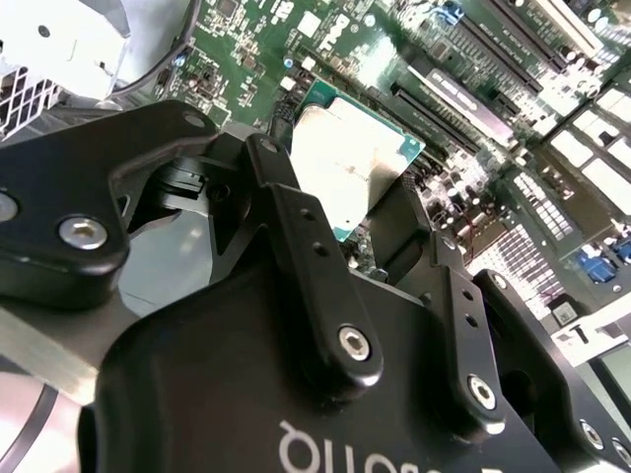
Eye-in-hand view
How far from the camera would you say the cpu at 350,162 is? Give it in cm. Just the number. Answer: 14.6
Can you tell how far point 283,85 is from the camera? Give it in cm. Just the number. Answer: 28.1
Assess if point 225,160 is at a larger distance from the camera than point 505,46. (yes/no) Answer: No.
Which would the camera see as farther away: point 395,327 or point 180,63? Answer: point 180,63
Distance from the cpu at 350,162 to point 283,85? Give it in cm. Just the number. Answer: 16.2
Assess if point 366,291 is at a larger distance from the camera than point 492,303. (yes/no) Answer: No.
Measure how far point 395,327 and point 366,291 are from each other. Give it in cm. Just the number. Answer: 1.1
